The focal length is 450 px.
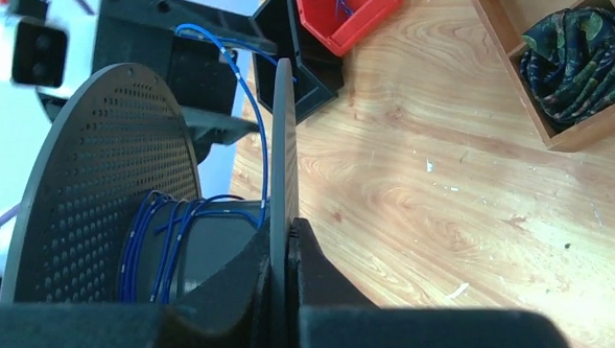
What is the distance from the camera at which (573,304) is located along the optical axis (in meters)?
0.377

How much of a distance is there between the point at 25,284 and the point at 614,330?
1.332 feet

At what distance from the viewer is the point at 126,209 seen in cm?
15.6

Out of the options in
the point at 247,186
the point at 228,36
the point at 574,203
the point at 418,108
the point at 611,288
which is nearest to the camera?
the point at 228,36

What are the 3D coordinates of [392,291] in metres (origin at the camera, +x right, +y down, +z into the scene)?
(0.102, 0.141, 0.546)

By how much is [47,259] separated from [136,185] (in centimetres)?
5.0

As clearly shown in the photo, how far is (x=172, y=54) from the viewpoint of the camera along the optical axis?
314 mm

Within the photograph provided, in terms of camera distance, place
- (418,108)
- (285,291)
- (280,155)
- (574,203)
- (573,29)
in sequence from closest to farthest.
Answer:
(285,291), (280,155), (573,29), (574,203), (418,108)

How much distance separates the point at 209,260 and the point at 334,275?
0.077 metres

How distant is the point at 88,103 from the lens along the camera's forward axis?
0.448ft

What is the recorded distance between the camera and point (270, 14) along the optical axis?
682 millimetres

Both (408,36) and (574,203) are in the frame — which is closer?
(574,203)

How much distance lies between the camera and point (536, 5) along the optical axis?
0.407 m

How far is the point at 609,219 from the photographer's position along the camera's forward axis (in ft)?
1.174

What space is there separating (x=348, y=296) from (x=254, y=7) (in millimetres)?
883

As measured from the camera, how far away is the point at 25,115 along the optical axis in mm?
729

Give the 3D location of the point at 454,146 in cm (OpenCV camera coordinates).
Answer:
(15.7, -2.9, 48.0)

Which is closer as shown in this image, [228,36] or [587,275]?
[228,36]

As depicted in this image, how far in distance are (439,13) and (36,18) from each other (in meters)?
0.397

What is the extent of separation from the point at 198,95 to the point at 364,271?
35.2 cm

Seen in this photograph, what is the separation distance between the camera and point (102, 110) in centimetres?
14.4

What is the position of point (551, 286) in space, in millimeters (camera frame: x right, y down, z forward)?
(214, 99, 393)

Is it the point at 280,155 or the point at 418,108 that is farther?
the point at 418,108
